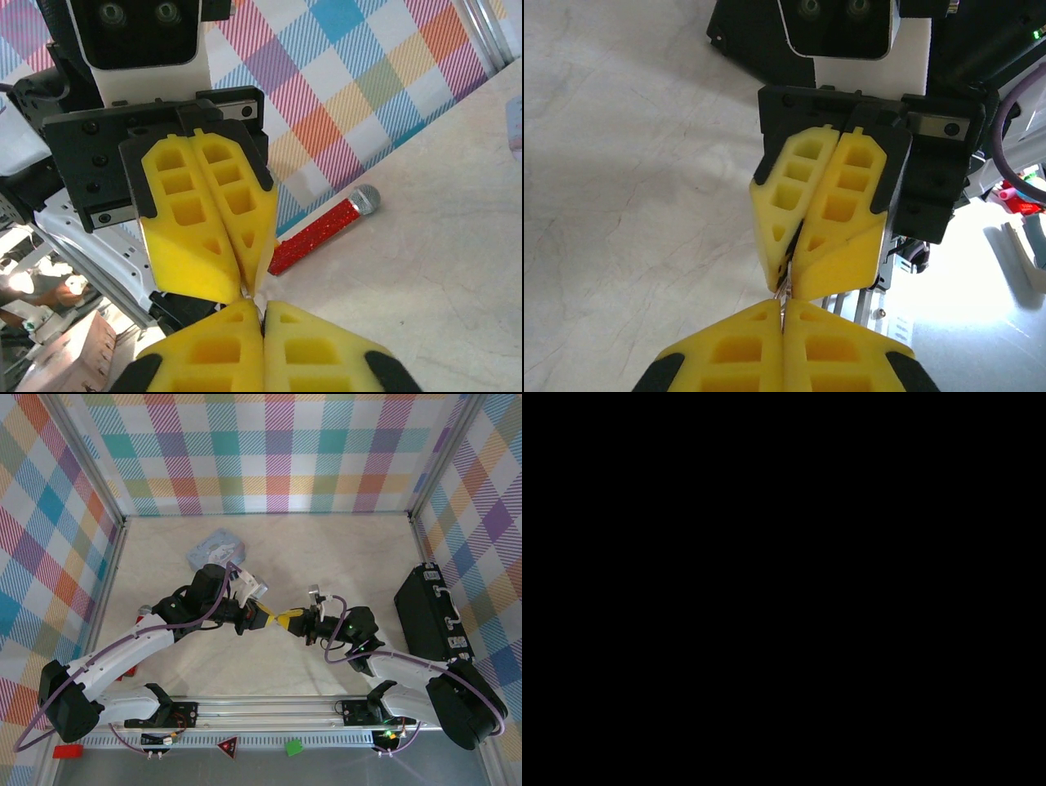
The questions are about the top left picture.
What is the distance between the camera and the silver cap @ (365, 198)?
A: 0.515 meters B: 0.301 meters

A: 0.515 meters

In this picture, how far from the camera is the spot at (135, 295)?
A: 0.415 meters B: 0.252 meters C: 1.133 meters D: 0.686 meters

A: 0.415 meters

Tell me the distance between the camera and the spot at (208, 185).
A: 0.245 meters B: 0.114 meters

B: 0.114 meters

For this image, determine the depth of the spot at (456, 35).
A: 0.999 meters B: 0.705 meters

B: 0.705 meters

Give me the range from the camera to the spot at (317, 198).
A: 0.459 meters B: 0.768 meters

B: 0.768 meters

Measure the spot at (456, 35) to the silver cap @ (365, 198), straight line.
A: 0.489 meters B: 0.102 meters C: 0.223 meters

A: 0.489 meters

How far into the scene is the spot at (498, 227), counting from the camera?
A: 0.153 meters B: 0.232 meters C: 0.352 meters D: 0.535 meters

C: 0.352 meters

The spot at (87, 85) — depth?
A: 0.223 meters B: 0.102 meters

A: 0.223 meters

